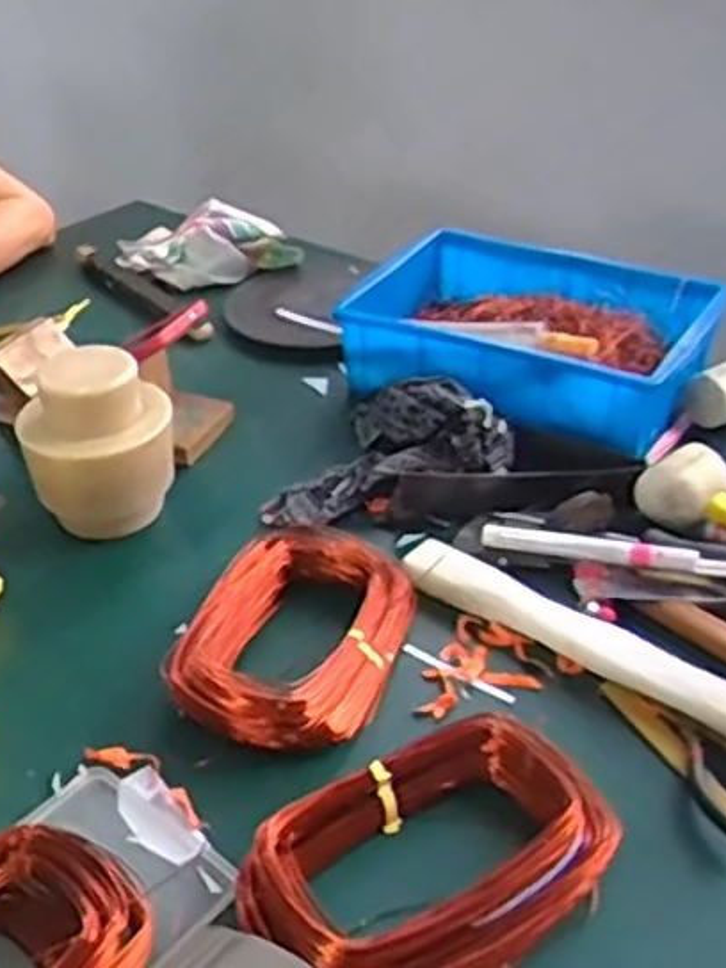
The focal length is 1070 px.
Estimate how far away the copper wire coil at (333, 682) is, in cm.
67.8
